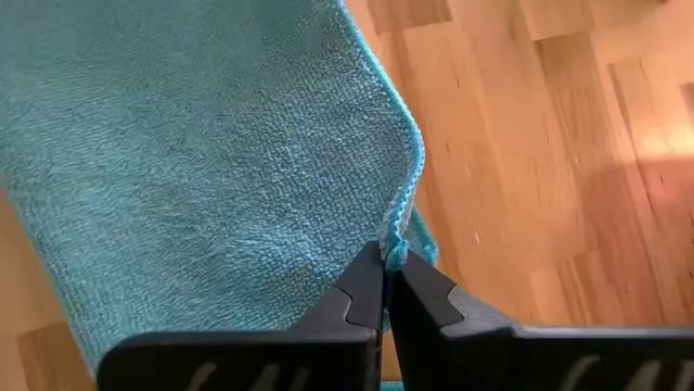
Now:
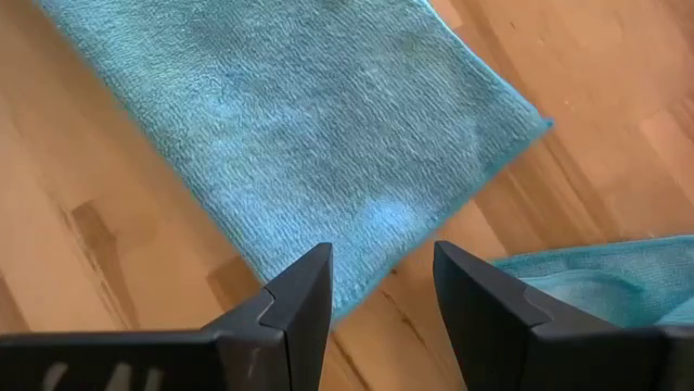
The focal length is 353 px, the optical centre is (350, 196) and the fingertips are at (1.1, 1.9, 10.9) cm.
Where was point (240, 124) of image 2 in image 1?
[125, 172]
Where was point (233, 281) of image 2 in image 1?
[54, 348]
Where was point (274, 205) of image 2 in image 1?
[135, 284]
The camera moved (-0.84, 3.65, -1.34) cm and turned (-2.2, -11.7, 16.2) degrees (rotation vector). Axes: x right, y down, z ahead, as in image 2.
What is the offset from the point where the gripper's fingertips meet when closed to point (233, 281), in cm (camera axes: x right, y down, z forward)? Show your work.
Match in image 1: (54, 348)
Lens distortion: small
With the camera's turn undone = (54, 348) rotated by (2.2, 11.7, -16.2) degrees = (206, 372)
Disparity in y = 372 - 281 = 91 px
Pixels from centre = 372 - 196 = 176 px
Depth = (focal length * move down - pixels from centre * move ahead) / disparity = (353 * 3.65 - 176 * (-1.34)) / 91 = (1288.45 - (-235.84)) / 91 = 1524.29 / 91 = 16.8 cm
Right of the camera = (x - centre x) * depth / focal length = (233 - 350) * 16.8 / 353 = -5.6 cm
Down from the camera = (y - centre y) * depth / focal length = (281 - 196) * 16.8 / 353 = 4.0 cm
Offset = (right, down, depth) - fingertips = (-5.6, 4.0, 16.8) - (1.1, 1.9, 10.9) = (-6.7, 2.1, 5.9) cm
Between the fingers? no
